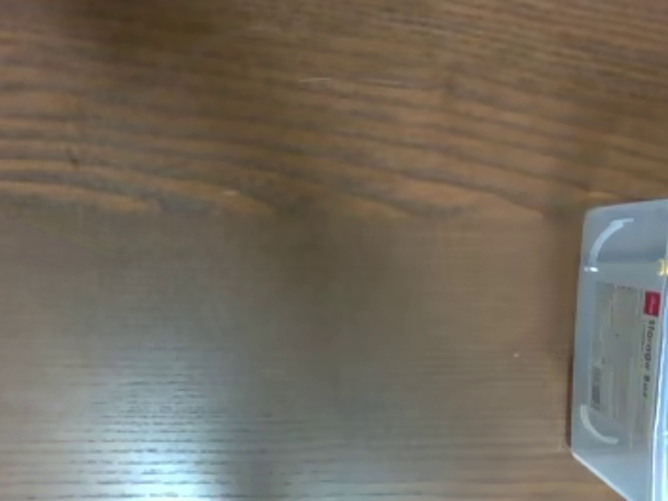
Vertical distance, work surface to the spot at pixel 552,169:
0 millimeters
